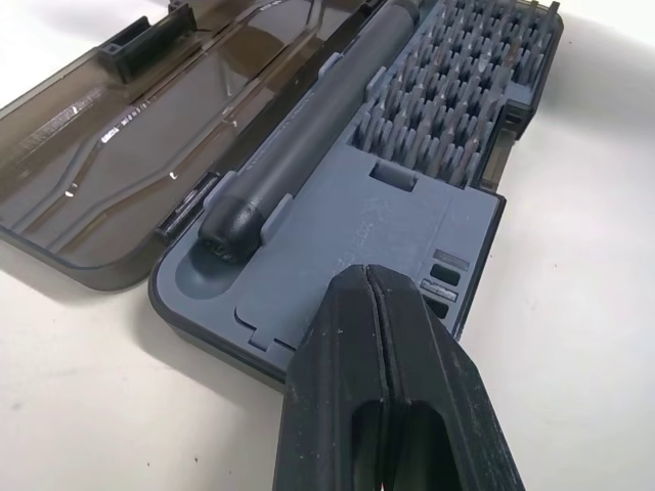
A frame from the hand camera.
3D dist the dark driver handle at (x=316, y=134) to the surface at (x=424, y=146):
0.036 meters
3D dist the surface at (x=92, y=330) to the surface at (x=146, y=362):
0.019 meters
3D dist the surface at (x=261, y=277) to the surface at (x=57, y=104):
0.113 meters
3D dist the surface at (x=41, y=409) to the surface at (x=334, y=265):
0.086 meters
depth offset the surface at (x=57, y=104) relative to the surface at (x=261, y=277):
0.044 meters
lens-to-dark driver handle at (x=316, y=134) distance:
0.127 meters
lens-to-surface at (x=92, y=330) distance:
0.116 meters
